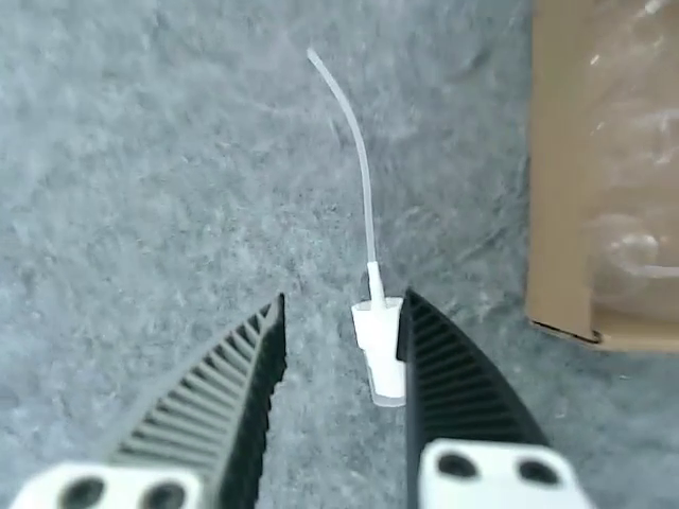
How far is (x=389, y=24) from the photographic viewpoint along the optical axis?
208 millimetres

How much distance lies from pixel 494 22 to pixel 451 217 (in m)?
0.087

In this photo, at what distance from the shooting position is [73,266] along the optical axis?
0.211 metres

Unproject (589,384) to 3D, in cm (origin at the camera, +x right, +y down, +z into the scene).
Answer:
(10.6, 5.3, 20.3)

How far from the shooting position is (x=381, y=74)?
8.18 inches

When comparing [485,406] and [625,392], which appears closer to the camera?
[485,406]

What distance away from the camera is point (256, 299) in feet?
0.685

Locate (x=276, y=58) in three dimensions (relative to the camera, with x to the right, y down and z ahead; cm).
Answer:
(-2.7, -8.7, 20.9)

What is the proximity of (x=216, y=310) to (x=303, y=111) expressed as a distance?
94mm

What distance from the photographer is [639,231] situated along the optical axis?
0.202m

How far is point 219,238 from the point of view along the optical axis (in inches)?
8.25

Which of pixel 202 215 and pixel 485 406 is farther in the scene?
pixel 202 215

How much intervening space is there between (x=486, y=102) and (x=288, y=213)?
0.322ft

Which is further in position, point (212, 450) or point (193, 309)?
point (193, 309)

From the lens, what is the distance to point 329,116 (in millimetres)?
208

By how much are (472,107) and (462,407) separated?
0.153m

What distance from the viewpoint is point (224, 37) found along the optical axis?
210 millimetres

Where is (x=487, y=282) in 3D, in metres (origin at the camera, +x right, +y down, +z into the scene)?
(0.065, 0.011, 0.207)

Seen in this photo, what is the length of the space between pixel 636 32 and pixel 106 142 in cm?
23.2

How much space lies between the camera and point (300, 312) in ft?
0.679

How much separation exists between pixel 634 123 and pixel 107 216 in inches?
9.03
